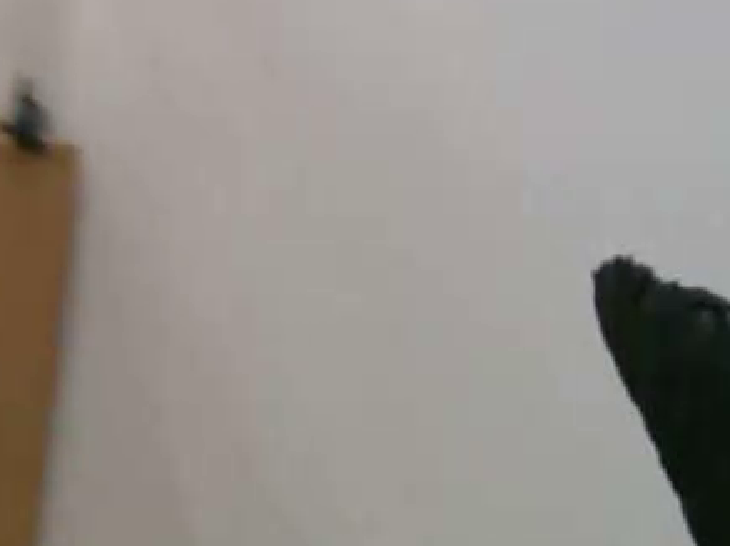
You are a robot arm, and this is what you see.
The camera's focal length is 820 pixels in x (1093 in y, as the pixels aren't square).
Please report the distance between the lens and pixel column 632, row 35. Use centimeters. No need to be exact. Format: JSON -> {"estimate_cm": 65}
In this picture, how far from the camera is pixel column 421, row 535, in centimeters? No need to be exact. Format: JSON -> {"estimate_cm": 71}
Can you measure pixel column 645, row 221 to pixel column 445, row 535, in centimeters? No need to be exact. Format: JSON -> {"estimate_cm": 24}
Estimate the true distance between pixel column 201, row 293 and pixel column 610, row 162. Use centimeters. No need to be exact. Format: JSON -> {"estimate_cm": 36}
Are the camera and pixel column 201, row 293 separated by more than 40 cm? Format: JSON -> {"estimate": true}
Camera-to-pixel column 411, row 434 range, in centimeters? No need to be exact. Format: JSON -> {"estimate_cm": 71}
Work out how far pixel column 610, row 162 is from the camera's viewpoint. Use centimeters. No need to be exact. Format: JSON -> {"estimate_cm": 66}
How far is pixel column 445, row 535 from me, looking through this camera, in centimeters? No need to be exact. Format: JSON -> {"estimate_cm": 70}
